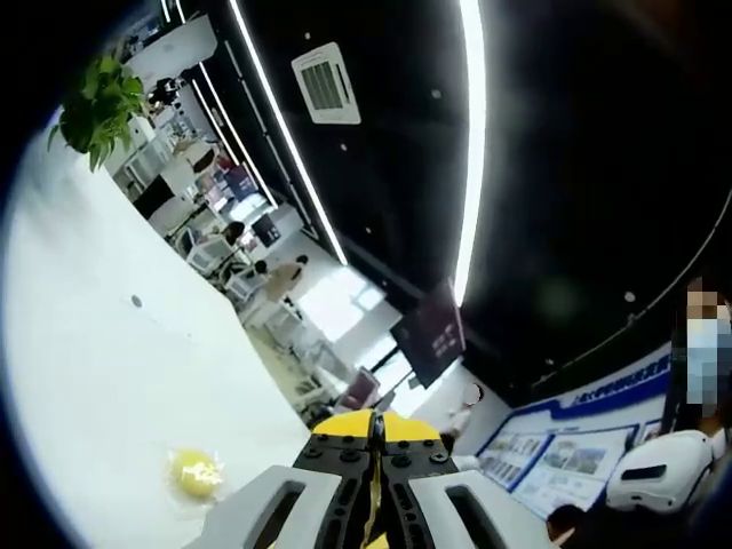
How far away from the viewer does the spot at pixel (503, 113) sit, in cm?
123.2 cm
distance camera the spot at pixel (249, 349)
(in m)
0.976 m
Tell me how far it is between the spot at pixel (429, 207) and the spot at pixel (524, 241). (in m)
1.189 m
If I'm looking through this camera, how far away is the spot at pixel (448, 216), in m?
2.570 m
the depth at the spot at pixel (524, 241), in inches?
79.1 in
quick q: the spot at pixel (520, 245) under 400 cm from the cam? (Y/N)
Y
